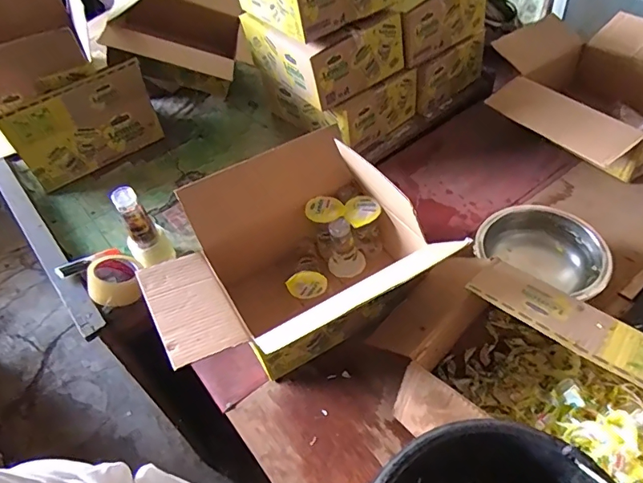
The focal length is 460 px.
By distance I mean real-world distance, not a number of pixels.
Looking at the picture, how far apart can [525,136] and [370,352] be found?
66.9 cm

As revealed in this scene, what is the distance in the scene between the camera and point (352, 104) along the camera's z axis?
3.394ft

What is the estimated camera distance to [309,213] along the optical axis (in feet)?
2.92

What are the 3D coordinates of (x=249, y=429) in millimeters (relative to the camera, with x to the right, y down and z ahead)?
(-115, 301, 740)

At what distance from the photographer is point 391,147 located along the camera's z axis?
46.11 inches

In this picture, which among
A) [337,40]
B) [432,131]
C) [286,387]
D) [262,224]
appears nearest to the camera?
[286,387]

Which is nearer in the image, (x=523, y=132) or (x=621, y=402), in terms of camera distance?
(x=621, y=402)

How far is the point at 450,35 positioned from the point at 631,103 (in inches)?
18.57

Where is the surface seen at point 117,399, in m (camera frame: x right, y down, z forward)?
(-0.676, 0.525, 1.530)

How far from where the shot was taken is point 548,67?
3.820 feet

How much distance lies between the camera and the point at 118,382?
1.56 meters

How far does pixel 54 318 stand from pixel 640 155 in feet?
6.12

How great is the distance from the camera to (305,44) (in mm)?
930

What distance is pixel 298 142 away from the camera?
822 mm

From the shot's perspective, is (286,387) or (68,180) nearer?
(286,387)

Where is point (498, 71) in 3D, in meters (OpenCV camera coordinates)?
(0.479, -0.459, 1.251)

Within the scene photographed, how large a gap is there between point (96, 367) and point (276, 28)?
1258 mm

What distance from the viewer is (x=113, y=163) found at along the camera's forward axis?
1.16 metres

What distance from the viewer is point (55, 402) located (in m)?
1.55

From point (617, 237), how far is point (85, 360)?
5.308 ft

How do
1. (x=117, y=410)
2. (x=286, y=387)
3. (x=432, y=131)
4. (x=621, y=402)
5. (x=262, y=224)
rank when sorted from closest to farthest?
(x=621, y=402) → (x=286, y=387) → (x=262, y=224) → (x=432, y=131) → (x=117, y=410)

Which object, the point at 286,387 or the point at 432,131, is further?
the point at 432,131

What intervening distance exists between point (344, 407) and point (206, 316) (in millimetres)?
265
